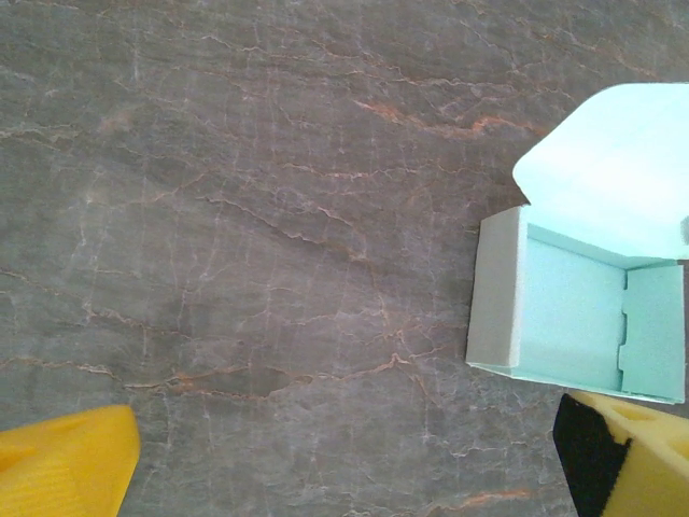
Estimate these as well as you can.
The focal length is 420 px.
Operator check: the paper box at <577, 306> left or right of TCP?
Right.
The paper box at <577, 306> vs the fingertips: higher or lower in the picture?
Higher.
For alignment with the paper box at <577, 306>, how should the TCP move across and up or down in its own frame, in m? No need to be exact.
0.18 m to the right; 0.10 m down.
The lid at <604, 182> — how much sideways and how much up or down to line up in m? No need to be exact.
0.15 m to the right; 0.01 m up.
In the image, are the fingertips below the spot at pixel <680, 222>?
Yes.
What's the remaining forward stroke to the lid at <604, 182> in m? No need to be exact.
Roughly 0.17 m.
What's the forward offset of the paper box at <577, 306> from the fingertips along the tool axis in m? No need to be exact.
Roughly 0.21 m.
